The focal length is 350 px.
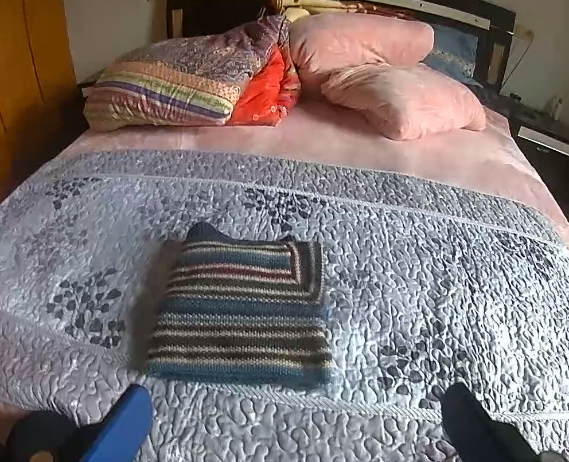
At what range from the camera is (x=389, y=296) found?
22.97 inches

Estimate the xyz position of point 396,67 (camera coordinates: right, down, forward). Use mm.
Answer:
(394, -612, 1140)

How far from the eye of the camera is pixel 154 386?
448 millimetres

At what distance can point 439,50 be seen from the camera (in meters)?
1.511

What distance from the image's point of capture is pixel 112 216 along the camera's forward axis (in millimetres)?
742

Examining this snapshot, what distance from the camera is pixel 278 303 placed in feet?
1.638

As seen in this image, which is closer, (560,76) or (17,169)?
(560,76)

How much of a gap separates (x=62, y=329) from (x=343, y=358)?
0.483 m

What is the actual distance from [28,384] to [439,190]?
982 mm

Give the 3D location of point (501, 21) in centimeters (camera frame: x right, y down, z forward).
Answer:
(115.5, -123.8, 142.1)

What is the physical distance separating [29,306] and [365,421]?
0.633 meters

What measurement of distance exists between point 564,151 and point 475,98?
883mm

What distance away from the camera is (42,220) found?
74.4cm

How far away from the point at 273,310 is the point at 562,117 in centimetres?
229.3

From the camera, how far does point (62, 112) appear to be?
2.084 m

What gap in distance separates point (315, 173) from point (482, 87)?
1.239 meters

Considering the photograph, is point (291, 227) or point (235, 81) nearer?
point (291, 227)

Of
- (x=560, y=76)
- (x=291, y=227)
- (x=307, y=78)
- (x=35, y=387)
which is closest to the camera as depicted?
(x=35, y=387)

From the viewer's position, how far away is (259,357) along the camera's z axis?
44.5cm

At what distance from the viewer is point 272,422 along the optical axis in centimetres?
41.7

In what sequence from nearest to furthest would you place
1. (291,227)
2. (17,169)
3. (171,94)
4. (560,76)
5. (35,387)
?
1. (35,387)
2. (291,227)
3. (171,94)
4. (560,76)
5. (17,169)

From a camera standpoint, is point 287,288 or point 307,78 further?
point 307,78

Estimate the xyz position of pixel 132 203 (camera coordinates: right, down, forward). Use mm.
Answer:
(-359, -76, 779)
